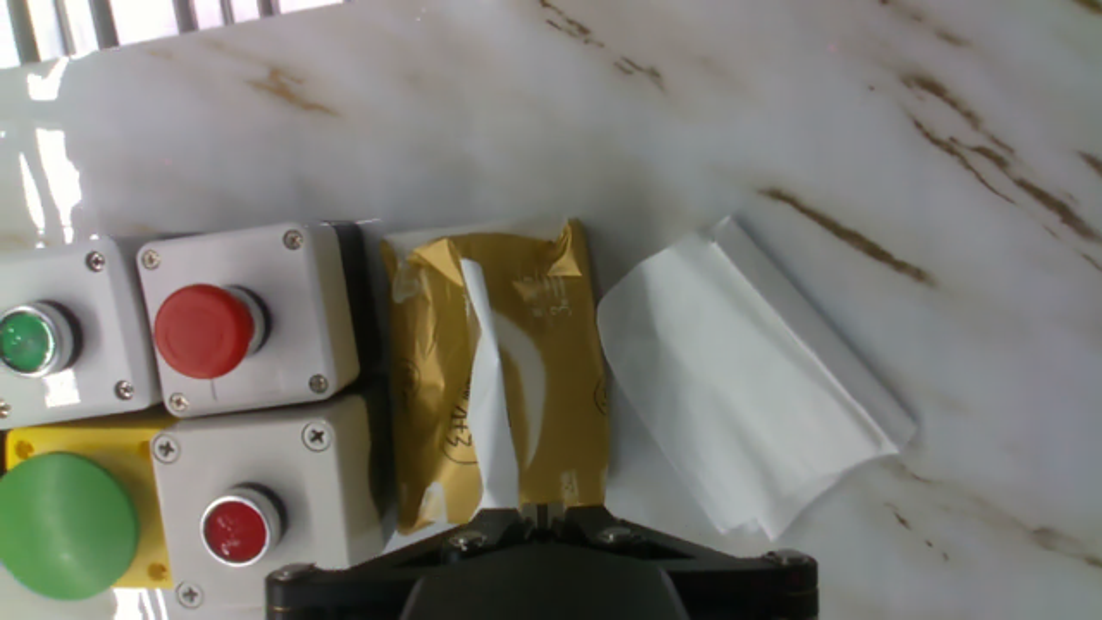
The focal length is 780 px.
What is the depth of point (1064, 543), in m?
0.367
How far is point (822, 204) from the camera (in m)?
0.355
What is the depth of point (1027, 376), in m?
0.359
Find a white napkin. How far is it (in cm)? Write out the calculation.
Position in the image: (763, 405)
Endpoints: (657, 254), (824, 490)
Size in the image = sqrt((824 - 657)^2 + (490 - 254)^2) = 289 px
Real size: about 13.6 cm
Depth = focal length * real size / size in the image = 780 * 13.6 / 289 = 36.7 cm
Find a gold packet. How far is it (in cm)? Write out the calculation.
Position in the image: (534, 259)
Endpoints: (394, 383), (603, 367)
Size in the image = sqrt((603 - 394)^2 + (383 - 367)^2) = 210 px
Real size: about 9.3 cm
Depth = focal length * real size / size in the image = 780 * 9.3 / 210 = 34.5 cm
